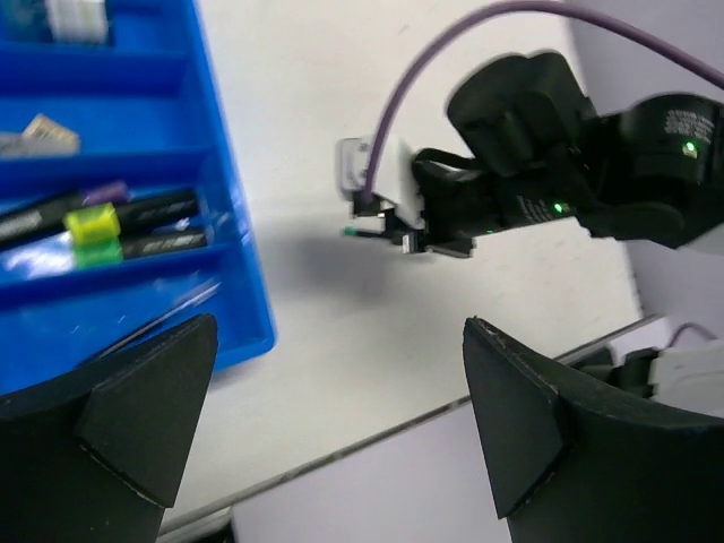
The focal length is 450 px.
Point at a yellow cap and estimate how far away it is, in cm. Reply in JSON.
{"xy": [97, 222], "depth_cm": 34.8}
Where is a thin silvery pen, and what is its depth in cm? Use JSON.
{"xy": [170, 313], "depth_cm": 38.7}
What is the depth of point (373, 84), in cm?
54.3
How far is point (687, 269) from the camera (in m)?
0.75
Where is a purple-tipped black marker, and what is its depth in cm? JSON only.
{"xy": [108, 192], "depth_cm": 36.0}
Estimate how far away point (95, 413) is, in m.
0.08
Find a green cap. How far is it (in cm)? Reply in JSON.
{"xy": [100, 251], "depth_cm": 35.4}
